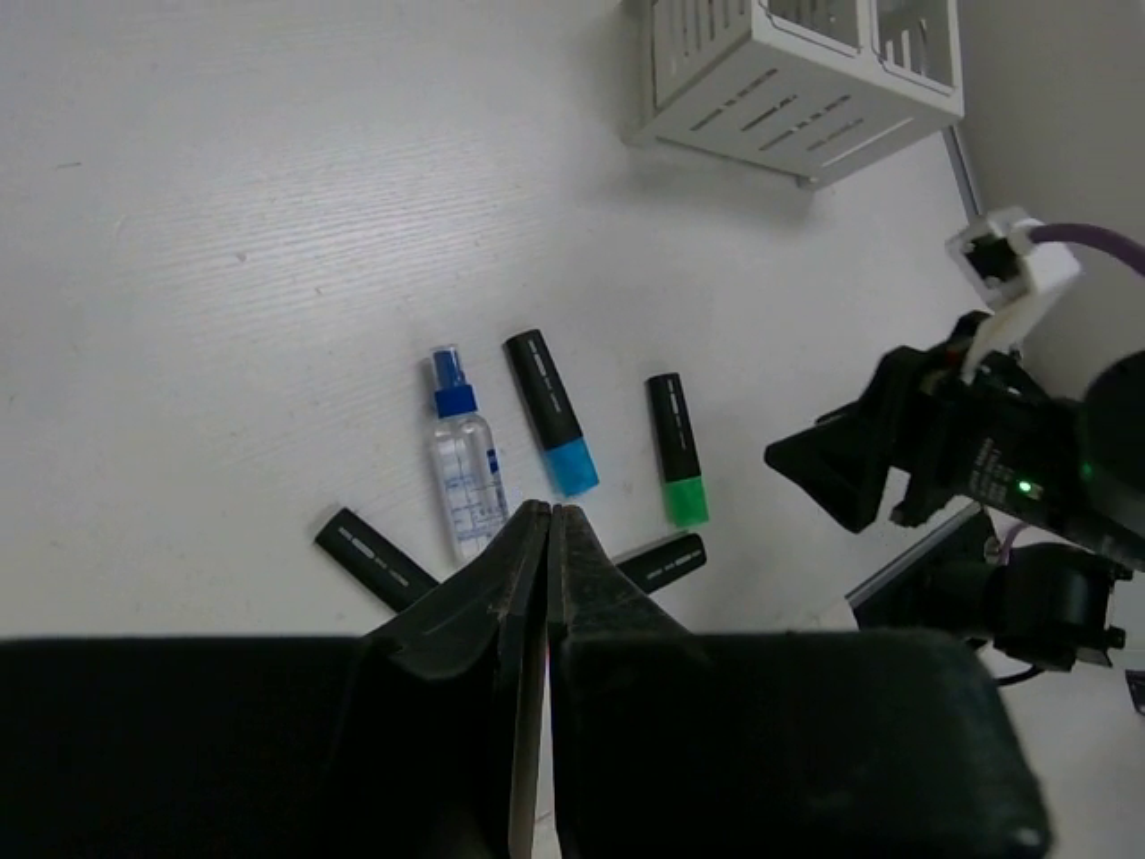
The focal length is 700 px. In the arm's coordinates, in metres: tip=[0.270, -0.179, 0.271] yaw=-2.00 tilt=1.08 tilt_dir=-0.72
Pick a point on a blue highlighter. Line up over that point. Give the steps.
Blue highlighter: at (534, 371)
Spot straight below the gripper: (344, 522)
Gap right in the image: about 0.108 m
Gap up in the image: about 0.091 m
Image right, in the arm's axes = (cos(yaw), sin(yaw)) = (cos(-2.00), sin(-2.00)) = (-0.416, -0.909)
Image up, in the arm's axes = (-sin(yaw), cos(yaw)) = (0.909, -0.416)
Move = gap right * image right + gap up * image up = 0.108 * (-0.416, -0.909) + 0.091 * (0.909, -0.416) = (0.038, -0.136) m
Goal = tip + move = (0.270, -0.179) + (0.038, -0.136) = (0.308, -0.315) m
Distance to move = sqrt(0.038^2 + (-0.136)^2) = 0.141 m
Already lined up (within 0.02 m)? 0.141 >= 0.02, so no
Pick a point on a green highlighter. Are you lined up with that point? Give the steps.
Green highlighter: at (686, 500)
Spot straight below the gripper: (344, 522)
Gap right in the image: about 0.221 m
Gap up in the image: about 0.014 m
Image right, in the arm's axes = (cos(yaw), sin(yaw)) = (cos(-2.00), sin(-2.00)) = (-0.416, -0.909)
Image up, in the arm's axes = (-sin(yaw), cos(yaw)) = (0.909, -0.416)
Move = gap right * image right + gap up * image up = 0.221 * (-0.416, -0.909) + 0.014 * (0.909, -0.416) = (-0.079, -0.207) m
Goal = tip + move = (0.270, -0.179) + (-0.079, -0.207) = (0.191, -0.386) m
Distance to move = sqrt((-0.079)^2 + (-0.207)^2) = 0.222 m
Lined up (within 0.02 m)? 0.222 >= 0.02, so no
